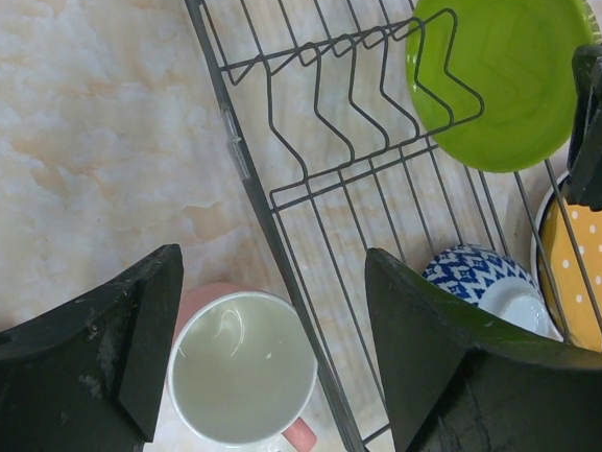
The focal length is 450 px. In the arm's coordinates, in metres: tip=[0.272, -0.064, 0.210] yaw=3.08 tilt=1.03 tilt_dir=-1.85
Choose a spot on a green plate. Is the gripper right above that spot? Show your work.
Green plate: pixel (504, 45)
Going straight down, the gripper lands at: (180, 258)
Error right in the picture ≈ 0.198 m
Error up in the picture ≈ 0.143 m
Picture right, in the arm's axes = (cos(yaw), sin(yaw)) = (cos(3.08), sin(3.08)) = (-0.998, 0.062)
Picture up, in the arm's axes = (-sin(yaw), cos(yaw)) = (-0.062, -0.998)
Move = error right · picture right + error up · picture up = 0.198 · (-0.998, 0.062) + 0.143 · (-0.062, -0.998) = (-0.206, -0.130) m
Goal = tip + move = (0.272, -0.064) + (-0.206, -0.130) = (0.066, -0.194) m
Distance to move = √((-0.206)² + (-0.130)²) = 0.244 m
Lined up (within 0.02 m)? 0.244 ≥ 0.02, so no
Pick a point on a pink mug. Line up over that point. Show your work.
Pink mug: pixel (242, 365)
Going straight down, the gripper lands at: (180, 258)
Error right in the picture ≈ 0.040 m
Error up in the picture ≈ -0.073 m
Picture right, in the arm's axes = (cos(yaw), sin(yaw)) = (cos(3.08), sin(3.08)) = (-0.998, 0.062)
Picture up, in the arm's axes = (-sin(yaw), cos(yaw)) = (-0.062, -0.998)
Move = error right · picture right + error up · picture up = 0.040 · (-0.998, 0.062) + (-0.073) · (-0.062, -0.998) = (-0.035, 0.075) m
Goal = tip + move = (0.272, -0.064) + (-0.035, 0.075) = (0.237, 0.011) m
Distance to move = √((-0.035)² + 0.075²) = 0.083 m
Already lined up (within 0.02 m)? 0.083 ≥ 0.02, so no
